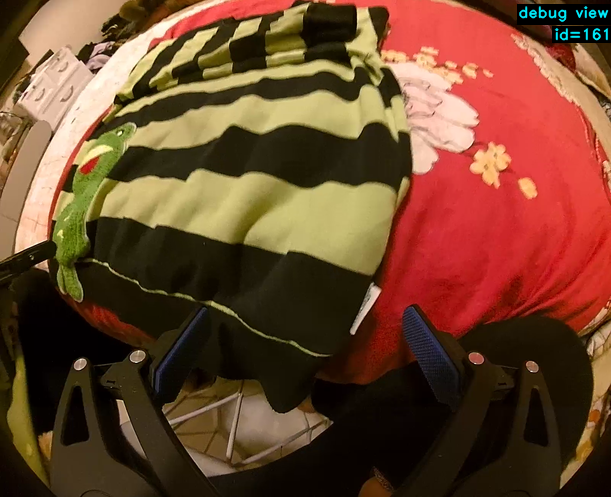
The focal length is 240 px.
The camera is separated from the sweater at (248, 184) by 12.6 cm.
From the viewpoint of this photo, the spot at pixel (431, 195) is 12.1 cm away.
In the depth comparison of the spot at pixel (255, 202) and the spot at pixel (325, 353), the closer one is the spot at pixel (325, 353).
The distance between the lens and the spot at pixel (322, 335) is 10.1 cm.
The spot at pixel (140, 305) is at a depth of 13.0 cm.
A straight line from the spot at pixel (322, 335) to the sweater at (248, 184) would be 8.8 cm long.
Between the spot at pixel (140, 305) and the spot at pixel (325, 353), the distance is 12.7 cm.
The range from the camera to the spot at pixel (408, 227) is 12.0 cm.
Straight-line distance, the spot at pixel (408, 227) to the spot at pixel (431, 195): 2.6 cm.
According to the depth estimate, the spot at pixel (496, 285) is 10.3 cm from the camera.
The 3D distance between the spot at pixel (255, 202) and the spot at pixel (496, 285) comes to 14.8 cm.
